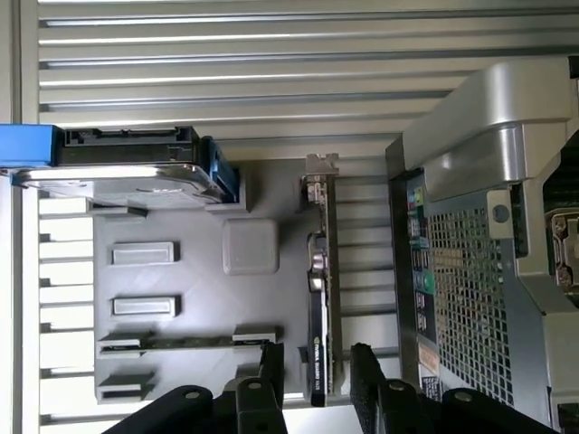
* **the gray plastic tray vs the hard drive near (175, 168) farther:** The gray plastic tray.
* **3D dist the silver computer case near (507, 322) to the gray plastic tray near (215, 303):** 222 millimeters.
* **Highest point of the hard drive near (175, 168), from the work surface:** 159 millimeters.
